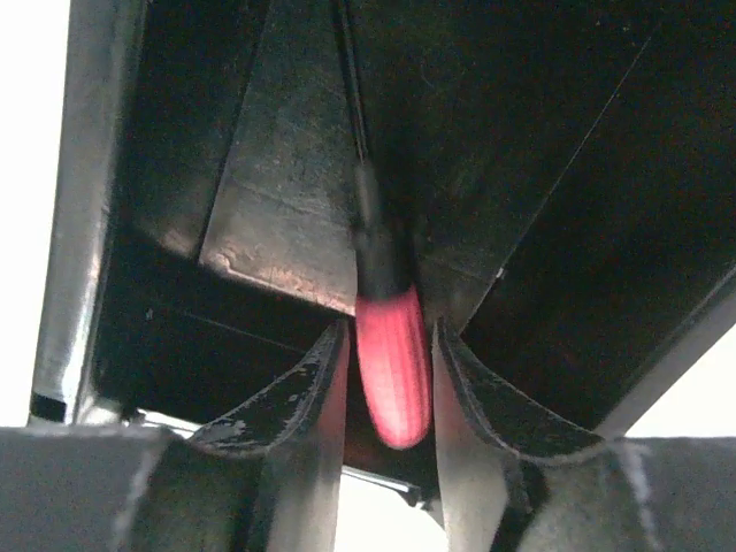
Tell me: the screwdriver at column 392, row 362 or the surface at column 311, row 524, which is nearer the camera? Format: JSON

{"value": "surface at column 311, row 524"}

What distance is the surface at column 368, row 146 from the camera at (m)? Format: JSON

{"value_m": 0.156}

In this picture, how far from the camera is the bin at column 550, row 173 (m)? Format: JSON

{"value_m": 0.160}

I'd like the distance from the camera to the surface at column 334, row 21. [m] Format: JSON

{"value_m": 0.137}

Can you estimate how far the bin at column 550, row 173 is from the screwdriver at column 392, row 362 (m)? Format: JSON

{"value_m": 0.080}

Find the depth of the surface at column 518, row 147. [m] Format: JSON

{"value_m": 0.157}

From this vantage point, how far off is the surface at column 44, row 359 (m)? Format: JSON

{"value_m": 0.119}

How much deeper does the surface at column 220, row 160 sit in the image than the surface at column 526, row 411 (m)? Format: JSON

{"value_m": 0.077}

